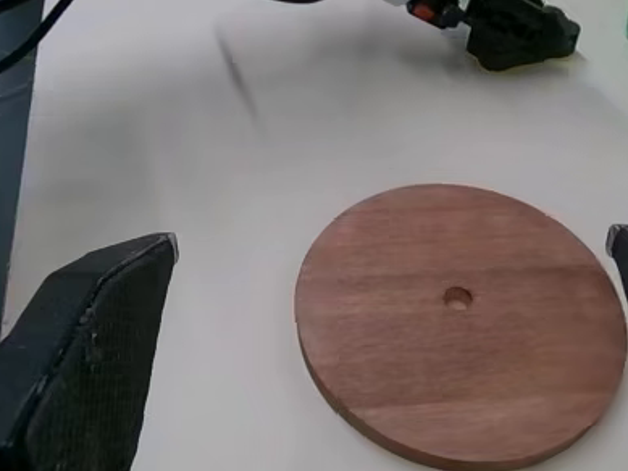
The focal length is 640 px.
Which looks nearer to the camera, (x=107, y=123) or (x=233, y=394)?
(x=233, y=394)

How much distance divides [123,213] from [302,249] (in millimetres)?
96

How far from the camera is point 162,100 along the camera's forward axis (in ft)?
1.281

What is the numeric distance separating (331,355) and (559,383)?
91 mm

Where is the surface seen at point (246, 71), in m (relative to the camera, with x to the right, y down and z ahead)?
(-0.044, -0.107, 0.411)

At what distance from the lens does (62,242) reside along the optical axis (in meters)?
0.320

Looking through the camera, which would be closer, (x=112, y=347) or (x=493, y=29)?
(x=112, y=347)

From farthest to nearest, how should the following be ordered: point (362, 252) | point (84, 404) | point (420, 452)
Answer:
point (362, 252)
point (420, 452)
point (84, 404)

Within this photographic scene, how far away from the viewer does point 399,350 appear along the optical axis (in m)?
0.264

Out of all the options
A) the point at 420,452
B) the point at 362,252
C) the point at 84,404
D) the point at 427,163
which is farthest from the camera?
the point at 427,163

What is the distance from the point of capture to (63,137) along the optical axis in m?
0.370

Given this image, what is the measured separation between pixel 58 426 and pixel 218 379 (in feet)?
0.684

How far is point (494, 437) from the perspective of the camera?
240 millimetres

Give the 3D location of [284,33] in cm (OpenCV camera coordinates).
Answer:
(-2.0, -14.2, 43.9)

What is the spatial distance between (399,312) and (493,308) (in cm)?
4.1

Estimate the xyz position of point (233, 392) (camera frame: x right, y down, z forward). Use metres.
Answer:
(-0.033, 0.063, 0.264)

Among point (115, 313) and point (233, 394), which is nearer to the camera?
point (115, 313)

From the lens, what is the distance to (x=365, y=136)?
36.8cm

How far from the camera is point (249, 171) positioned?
0.348 meters

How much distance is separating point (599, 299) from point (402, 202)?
10.0 cm

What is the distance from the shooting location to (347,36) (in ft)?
1.431

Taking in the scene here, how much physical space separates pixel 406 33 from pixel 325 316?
249 millimetres

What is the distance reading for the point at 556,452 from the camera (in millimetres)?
242
